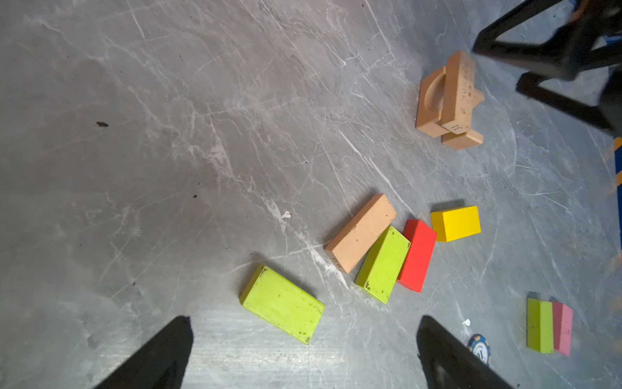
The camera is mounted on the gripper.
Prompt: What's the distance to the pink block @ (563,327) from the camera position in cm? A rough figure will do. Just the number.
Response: 33

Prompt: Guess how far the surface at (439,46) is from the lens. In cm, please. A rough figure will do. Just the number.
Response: 30

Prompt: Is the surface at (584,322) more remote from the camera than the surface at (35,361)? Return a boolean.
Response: true

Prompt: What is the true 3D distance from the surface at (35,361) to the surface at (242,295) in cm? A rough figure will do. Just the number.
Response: 11

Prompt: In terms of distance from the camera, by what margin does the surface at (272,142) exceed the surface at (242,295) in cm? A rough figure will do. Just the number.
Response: 3

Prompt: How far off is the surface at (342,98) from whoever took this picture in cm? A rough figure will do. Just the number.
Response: 23

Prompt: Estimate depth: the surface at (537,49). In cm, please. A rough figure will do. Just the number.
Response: 14

